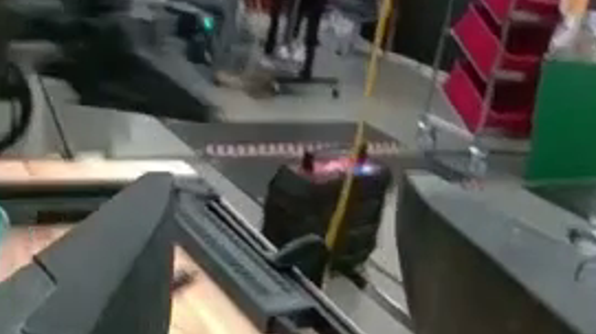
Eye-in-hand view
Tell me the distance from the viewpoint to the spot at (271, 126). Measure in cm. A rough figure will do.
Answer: Roughly 409 cm
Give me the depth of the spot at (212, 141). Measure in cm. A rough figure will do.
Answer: Roughly 366 cm
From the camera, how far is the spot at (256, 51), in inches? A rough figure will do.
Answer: Roughly 200 in
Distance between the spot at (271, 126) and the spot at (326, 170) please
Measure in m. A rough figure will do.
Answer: Roughly 1.77 m
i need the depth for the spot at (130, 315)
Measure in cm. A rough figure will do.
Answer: Roughly 8 cm
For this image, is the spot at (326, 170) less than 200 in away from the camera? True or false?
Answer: True
